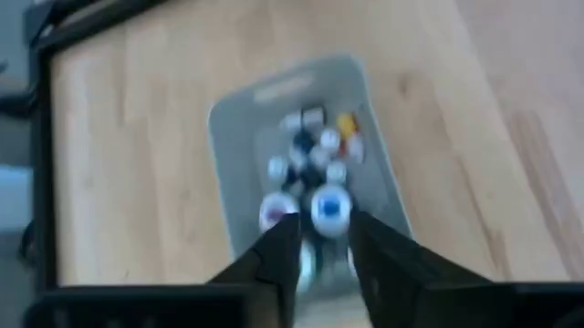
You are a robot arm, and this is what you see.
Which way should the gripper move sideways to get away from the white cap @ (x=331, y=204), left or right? left
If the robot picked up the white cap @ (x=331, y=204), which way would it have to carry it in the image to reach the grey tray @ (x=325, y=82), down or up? up
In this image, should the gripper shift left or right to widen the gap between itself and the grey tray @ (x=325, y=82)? left
